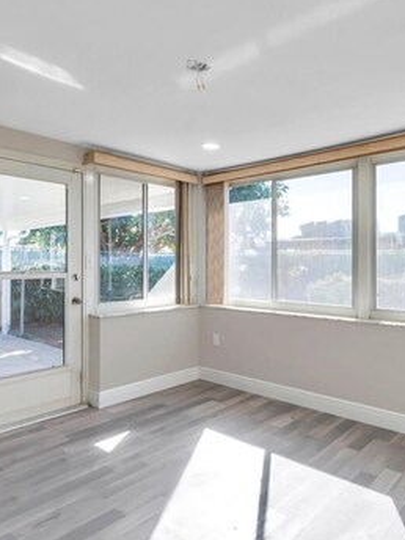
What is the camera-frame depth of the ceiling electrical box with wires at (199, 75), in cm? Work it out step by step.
Edge pixels: (197, 59), (197, 90)
Actual size across the line of sight ≈ 16.4 cm
Apparent size = 90 − 59 = 31 px
Focal length ≈ 420 px
Distance = focal length × actual size / apparent size = 420 × 16.4 / 31 = 222.2 cm
